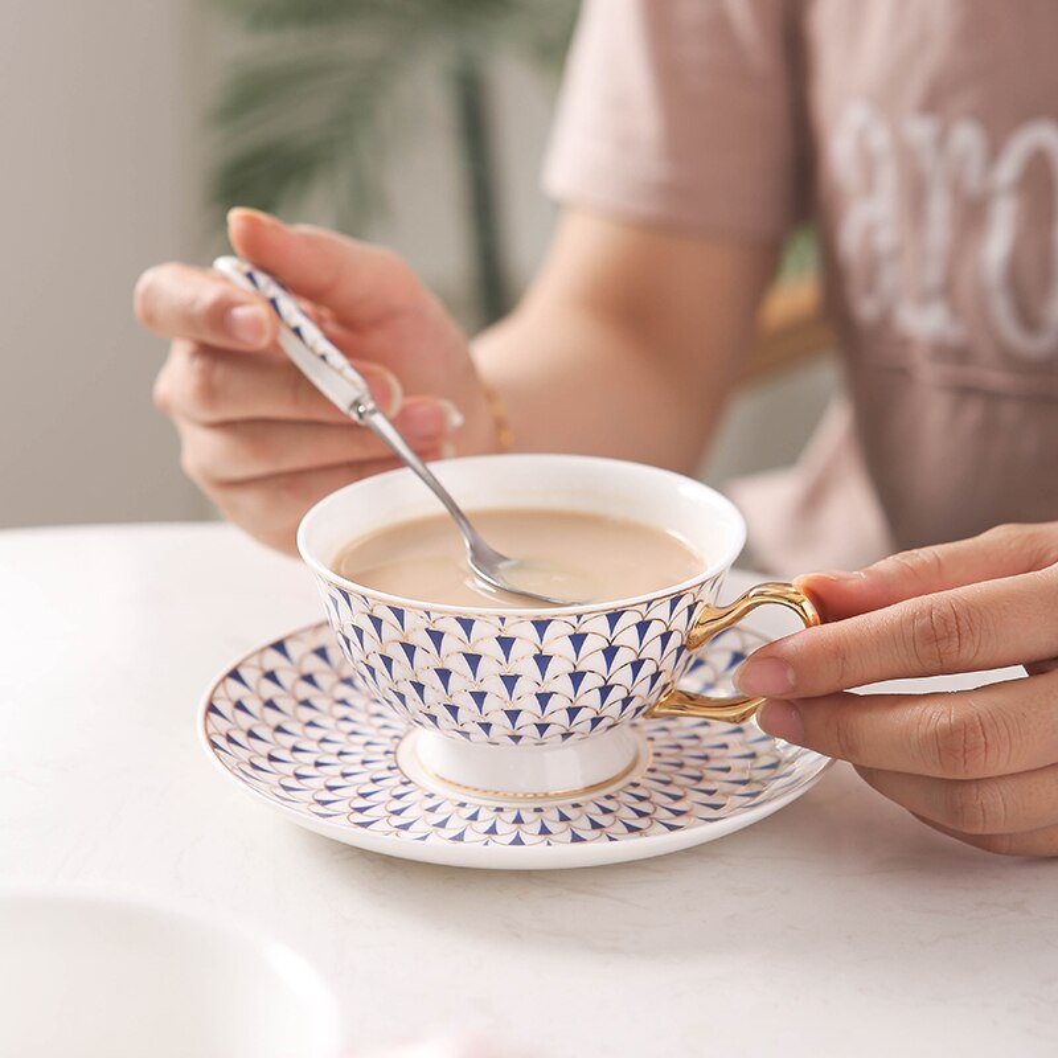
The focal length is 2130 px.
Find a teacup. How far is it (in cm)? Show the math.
Pixel: (536, 657)
Endpoints: (337, 638), (817, 622)
Apparent span = sqrt((817 - 337)**2 + (638 - 622)**2) = 480 px
Physical span ~ 10.5 cm
Distance = focal length * physical span / apparent span = 2130 * 10.5 / 480 = 46.6 cm
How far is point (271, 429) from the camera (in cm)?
58.9
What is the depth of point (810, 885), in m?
0.45
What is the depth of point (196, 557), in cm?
63.2
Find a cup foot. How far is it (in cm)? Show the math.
Pixel: (524, 767)
Endpoints: (400, 767), (648, 765)
Apparent span = sqrt((648 - 400)**2 + (767 - 765)**2) = 248 px
Physical span ~ 5.5 cm
Distance = focal length * physical span / apparent span = 2130 * 5.5 / 248 = 47.2 cm
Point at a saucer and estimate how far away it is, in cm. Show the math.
Pixel: (396, 813)
Endpoints: (205, 745), (803, 792)
Apparent span = sqrt((803 - 205)**2 + (792 - 745)**2) = 600 px
Physical span ~ 13.5 cm
Distance = focal length * physical span / apparent span = 2130 * 13.5 / 600 = 47.9 cm
